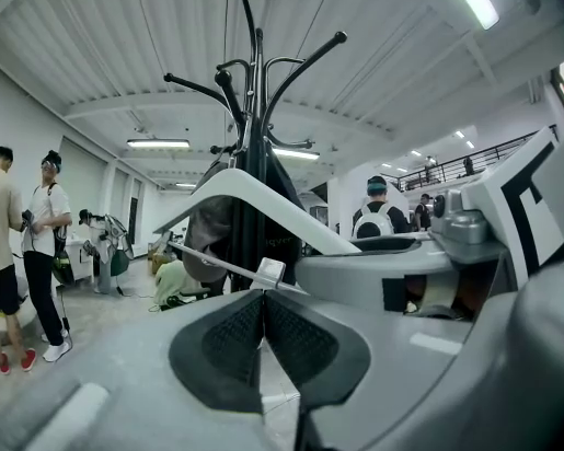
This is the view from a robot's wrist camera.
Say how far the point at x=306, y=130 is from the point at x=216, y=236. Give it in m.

3.000

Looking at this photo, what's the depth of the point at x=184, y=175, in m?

3.856

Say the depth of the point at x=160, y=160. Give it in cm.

315.3

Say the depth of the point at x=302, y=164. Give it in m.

3.823

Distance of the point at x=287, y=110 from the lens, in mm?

1954

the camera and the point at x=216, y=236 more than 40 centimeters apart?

Nope

